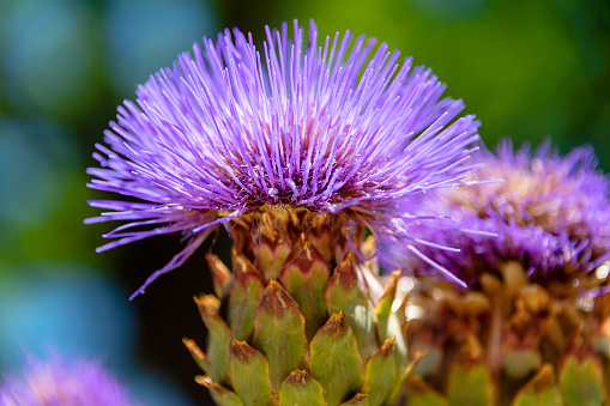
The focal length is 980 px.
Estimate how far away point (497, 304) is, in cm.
26.4
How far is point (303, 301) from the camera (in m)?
0.22
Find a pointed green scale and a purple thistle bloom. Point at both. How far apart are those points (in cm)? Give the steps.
Pointed green scale: at (281, 333), depth ≈ 21.2 cm
Purple thistle bloom: at (278, 137), depth ≈ 21.7 cm
Gap in the image plane ≈ 4.3 cm
Depth gap = 21.7 − 21.2 = 0.5 cm
Straight-line distance = √(gap in the image plane² + depth gap²) = √(4.3² + 0.5²) = 4.3 cm
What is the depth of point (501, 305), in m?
0.26
